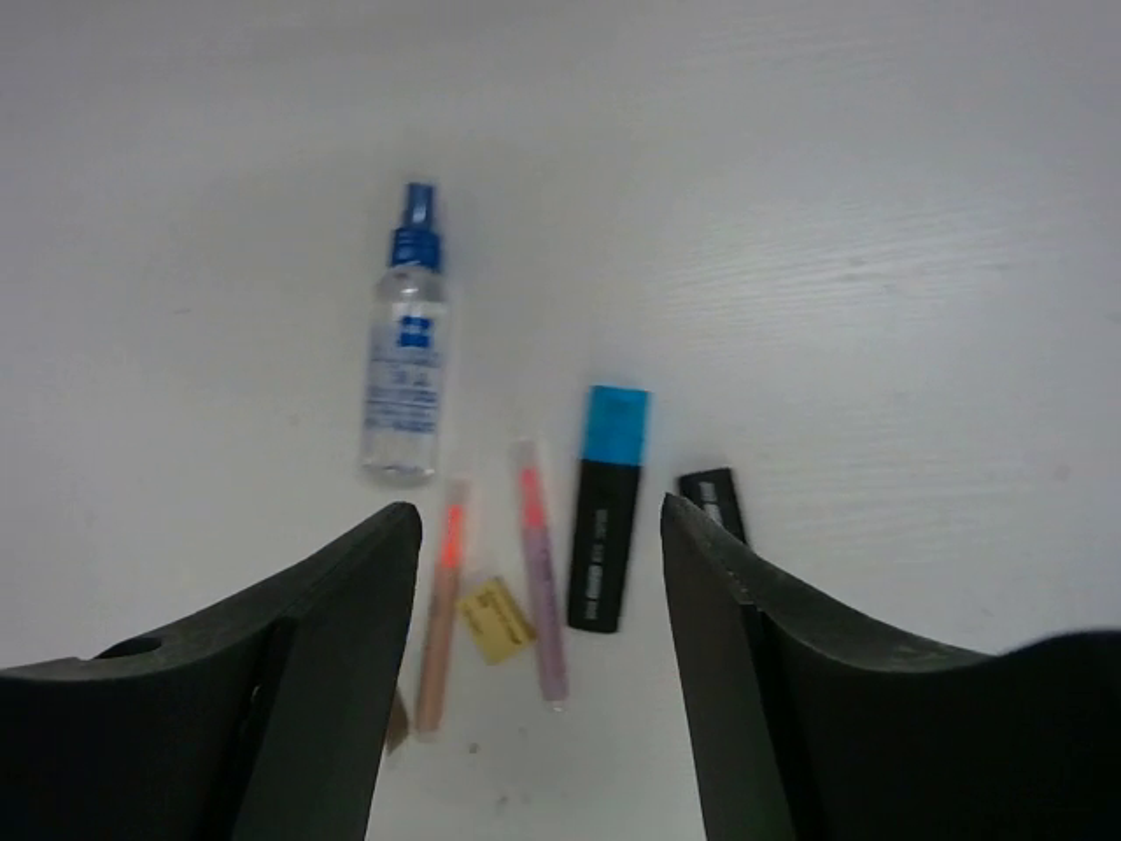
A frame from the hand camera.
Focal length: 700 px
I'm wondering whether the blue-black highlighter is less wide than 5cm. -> Yes
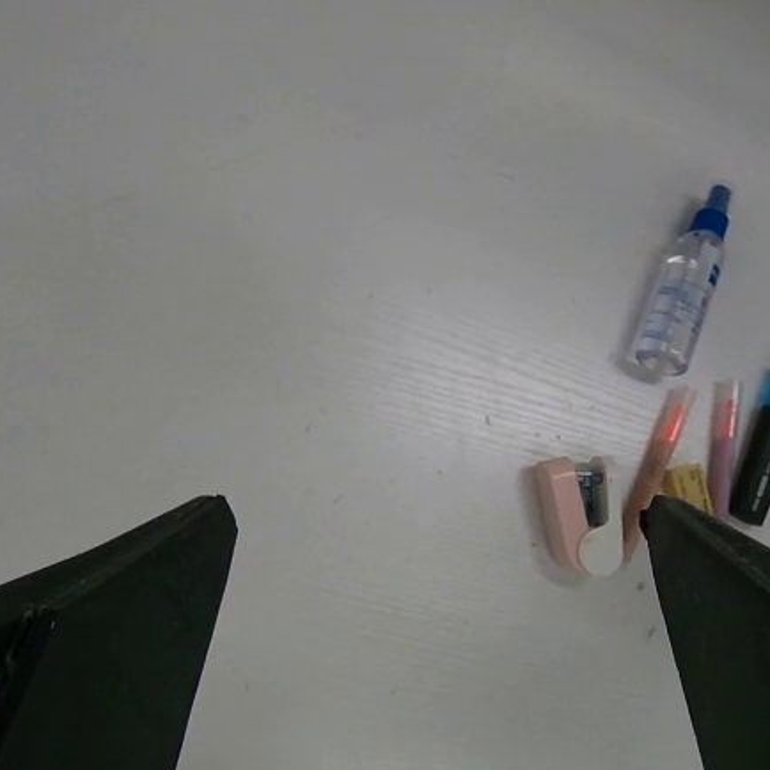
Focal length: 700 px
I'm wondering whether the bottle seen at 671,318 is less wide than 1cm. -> No
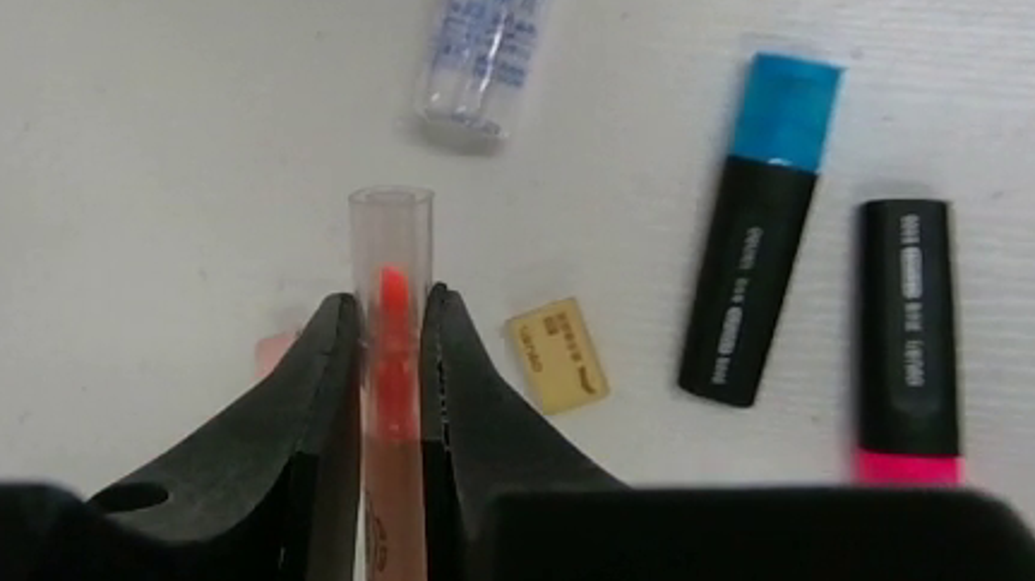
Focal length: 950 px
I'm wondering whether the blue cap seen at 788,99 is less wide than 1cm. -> No
